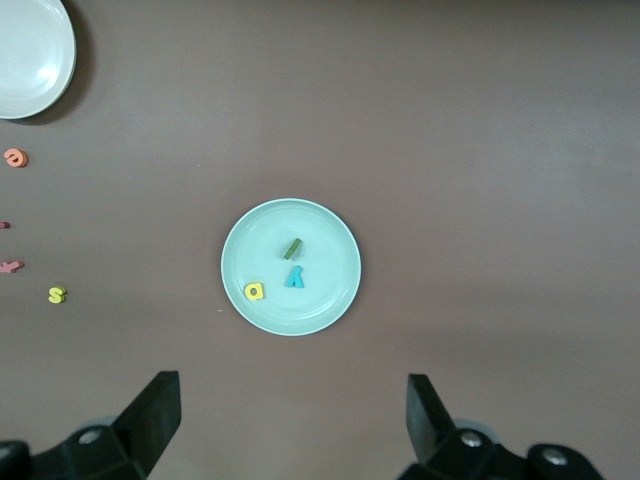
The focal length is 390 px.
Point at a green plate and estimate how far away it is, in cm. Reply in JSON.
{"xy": [325, 294], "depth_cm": 57.2}
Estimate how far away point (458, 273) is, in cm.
56.5
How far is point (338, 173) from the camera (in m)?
0.550
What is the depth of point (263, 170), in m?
0.553
